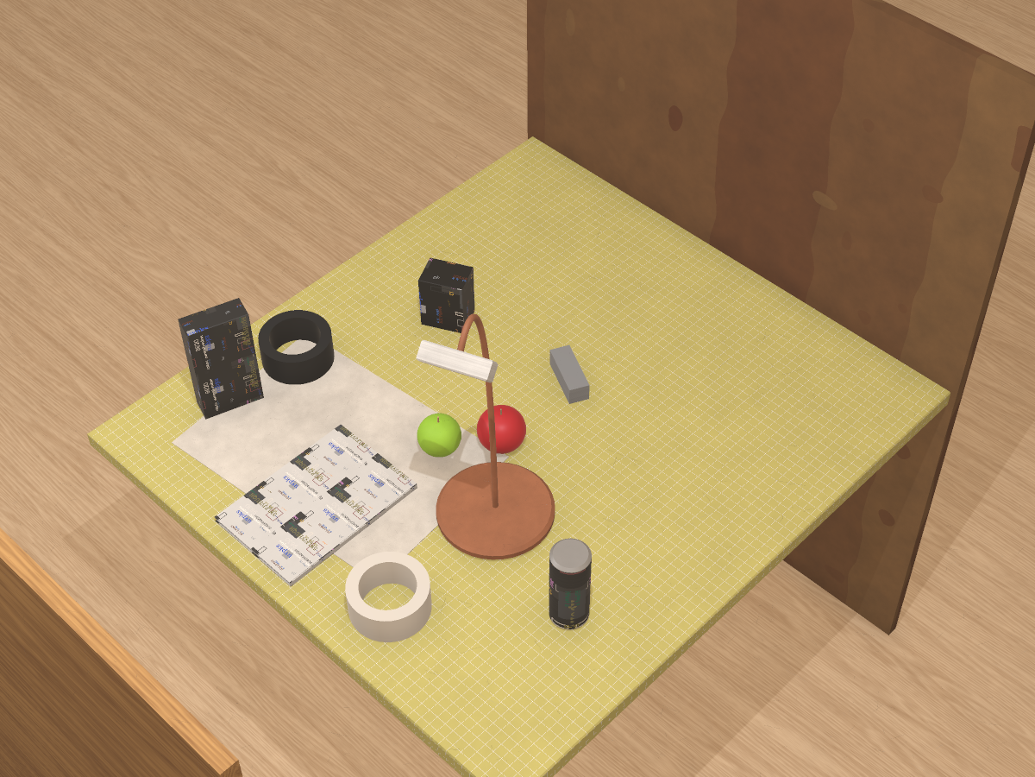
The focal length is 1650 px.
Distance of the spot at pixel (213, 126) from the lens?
3.83 m
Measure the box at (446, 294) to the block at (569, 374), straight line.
0.22 m
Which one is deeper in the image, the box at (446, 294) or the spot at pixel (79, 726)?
the box at (446, 294)
